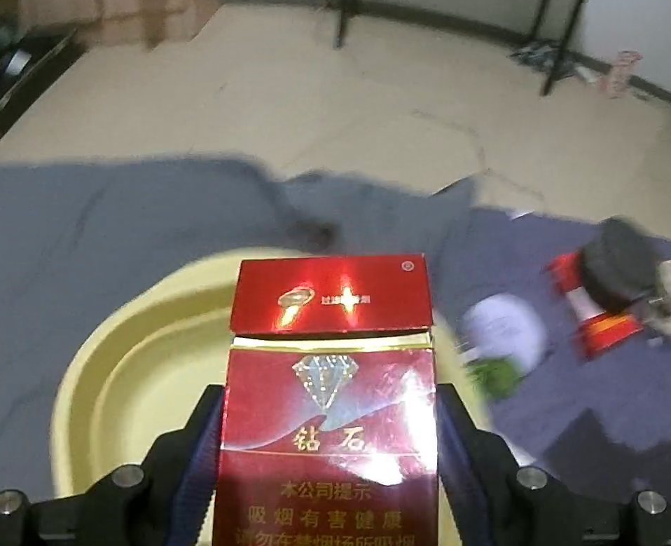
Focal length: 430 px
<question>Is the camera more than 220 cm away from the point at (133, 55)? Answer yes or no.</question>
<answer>no</answer>
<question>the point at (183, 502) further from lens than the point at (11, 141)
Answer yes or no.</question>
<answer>no</answer>
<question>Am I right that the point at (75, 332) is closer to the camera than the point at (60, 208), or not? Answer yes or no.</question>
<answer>yes</answer>
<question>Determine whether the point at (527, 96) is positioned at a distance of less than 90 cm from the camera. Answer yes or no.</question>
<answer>no</answer>
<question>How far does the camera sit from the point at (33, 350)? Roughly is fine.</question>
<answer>about 26 cm</answer>
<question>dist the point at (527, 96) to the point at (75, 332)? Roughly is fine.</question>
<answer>about 161 cm</answer>
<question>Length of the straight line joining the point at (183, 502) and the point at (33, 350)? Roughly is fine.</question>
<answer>about 26 cm</answer>
